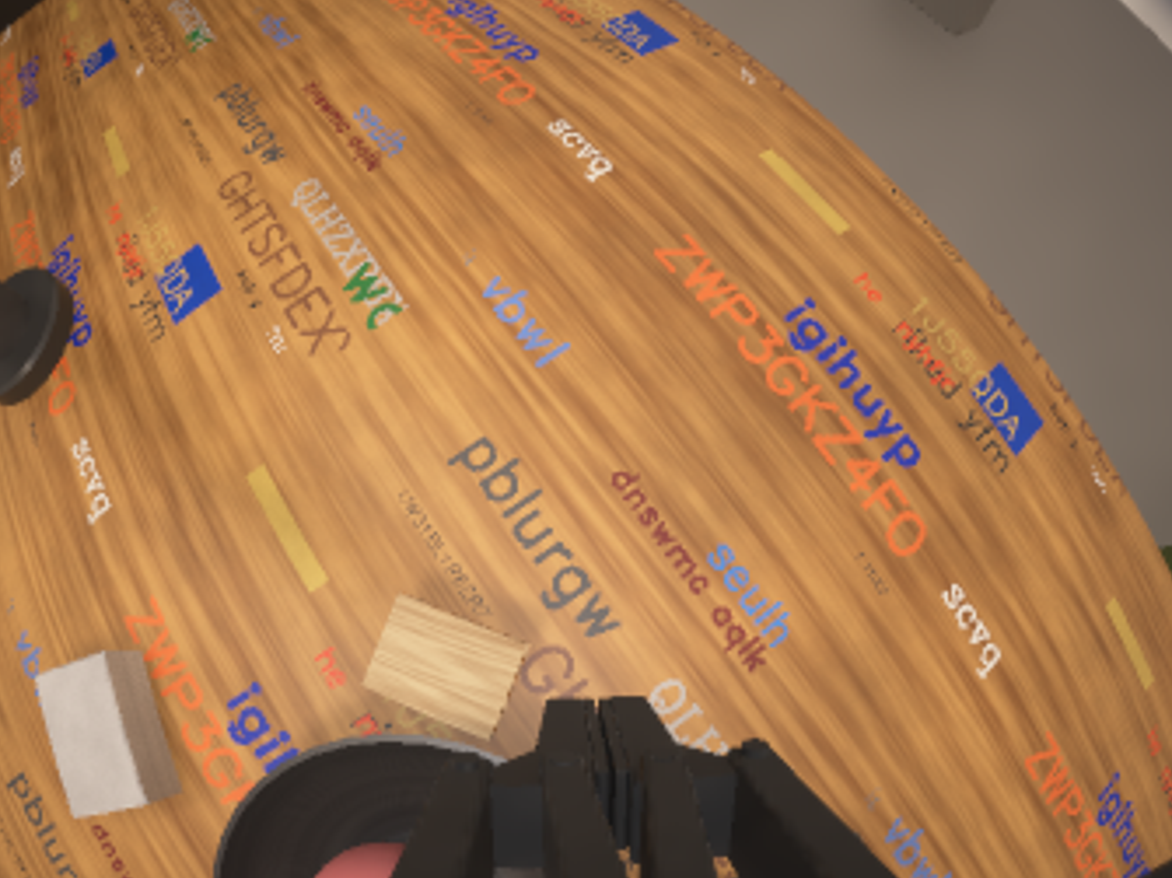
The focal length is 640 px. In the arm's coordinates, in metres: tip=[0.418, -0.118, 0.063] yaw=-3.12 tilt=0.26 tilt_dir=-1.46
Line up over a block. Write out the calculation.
Block: at (446, 666)
Where the gripper would land: (579, 681)
Gap right in the picture ≈ -0.051 m
Gap up in the picture ≈ 0.009 m
Picture right, in the arm's axes = (cos(yaw), sin(yaw)) = (cos(-3.12), sin(-3.12)) = (-1.000, -0.022)
Picture up, in the arm's axes = (-sin(yaw), cos(yaw)) = (0.022, -1.000)
Move = gap right × picture right + gap up × picture up = -0.051 × (-1.000, -0.022) + 0.009 × (0.022, -1.000) = (0.051, -0.008) m
Target = tip + move = (0.418, -0.118) + (0.051, -0.008) = (0.469, -0.126) m
Length of the move = √(0.051² + (-0.008)²) = 0.052 m
Lined up to begin with (within 0.02 m)? 0.052 ≥ 0.02, so no
